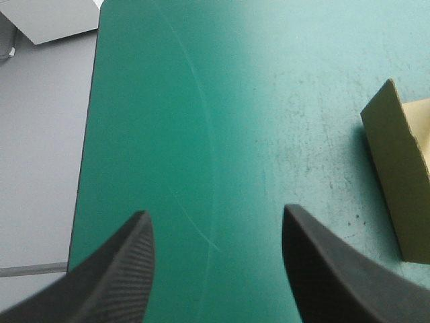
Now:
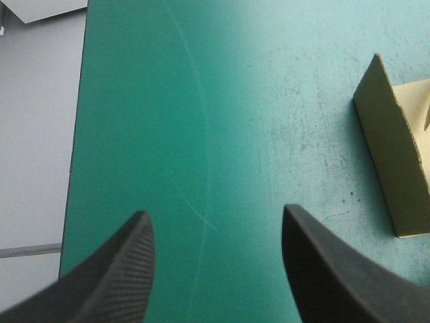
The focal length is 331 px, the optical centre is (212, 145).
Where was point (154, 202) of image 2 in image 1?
[160, 223]
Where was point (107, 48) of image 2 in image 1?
[115, 70]
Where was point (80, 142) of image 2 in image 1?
[87, 162]
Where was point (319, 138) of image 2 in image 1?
[324, 160]
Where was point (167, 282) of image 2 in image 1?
[172, 306]
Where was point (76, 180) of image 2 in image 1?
[83, 200]
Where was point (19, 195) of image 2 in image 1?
[23, 213]
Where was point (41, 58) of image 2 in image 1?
[49, 78]
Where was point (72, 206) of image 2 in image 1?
[78, 226]
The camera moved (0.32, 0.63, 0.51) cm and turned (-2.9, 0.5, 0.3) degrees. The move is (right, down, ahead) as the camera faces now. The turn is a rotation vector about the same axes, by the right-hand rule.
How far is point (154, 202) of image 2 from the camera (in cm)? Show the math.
Same point in image 1: (160, 223)
Lens distortion: small
With the camera's turn undone = (160, 223) rotated by (2.9, -0.5, -0.3) degrees = (158, 206)
Parallax in x = 158 - 154 = 4 px, too small to triangulate
Estimated depth ≈ 43.2 cm
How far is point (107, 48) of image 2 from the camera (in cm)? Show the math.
Same point in image 1: (115, 70)
Lens distortion: small
With the camera's turn undone = (115, 70) rotated by (2.9, -0.5, -0.3) degrees = (110, 52)
Parallax in y = 52 - 48 = 4 px, too small to triangulate
Estimated depth ≈ 52.5 cm
